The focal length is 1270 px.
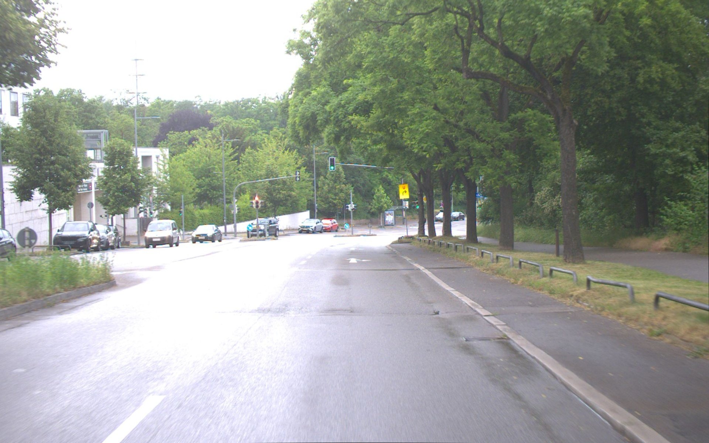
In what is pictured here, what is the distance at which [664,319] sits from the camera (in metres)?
14.5

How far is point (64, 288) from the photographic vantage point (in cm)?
2112

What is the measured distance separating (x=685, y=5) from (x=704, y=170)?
277 inches

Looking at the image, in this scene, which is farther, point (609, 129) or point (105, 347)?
point (609, 129)

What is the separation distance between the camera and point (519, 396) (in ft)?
34.1

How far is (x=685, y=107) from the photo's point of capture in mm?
39028

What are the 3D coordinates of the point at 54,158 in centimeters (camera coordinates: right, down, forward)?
(-1516, -295, 6443)

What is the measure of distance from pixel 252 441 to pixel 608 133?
1291 inches

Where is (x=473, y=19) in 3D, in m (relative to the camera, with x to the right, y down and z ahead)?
(2.71, -4.37, 28.11)

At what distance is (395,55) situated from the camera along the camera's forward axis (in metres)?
36.0

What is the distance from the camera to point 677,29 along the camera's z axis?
39.1m

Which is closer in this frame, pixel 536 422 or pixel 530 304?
pixel 536 422

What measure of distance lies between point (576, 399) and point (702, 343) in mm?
2721

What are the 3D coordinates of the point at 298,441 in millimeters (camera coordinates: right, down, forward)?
(-350, 1458, 8262)

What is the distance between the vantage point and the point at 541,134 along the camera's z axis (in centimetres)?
4025

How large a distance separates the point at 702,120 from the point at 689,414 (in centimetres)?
3143

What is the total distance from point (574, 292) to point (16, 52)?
9093 millimetres

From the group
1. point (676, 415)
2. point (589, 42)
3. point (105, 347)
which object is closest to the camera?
point (676, 415)

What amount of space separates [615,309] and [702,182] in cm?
2200

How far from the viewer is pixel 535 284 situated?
77.5 ft

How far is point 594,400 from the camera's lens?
387 inches

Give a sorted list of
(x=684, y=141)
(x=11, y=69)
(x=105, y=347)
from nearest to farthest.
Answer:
(x=105, y=347) → (x=11, y=69) → (x=684, y=141)

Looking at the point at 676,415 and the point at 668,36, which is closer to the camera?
the point at 676,415
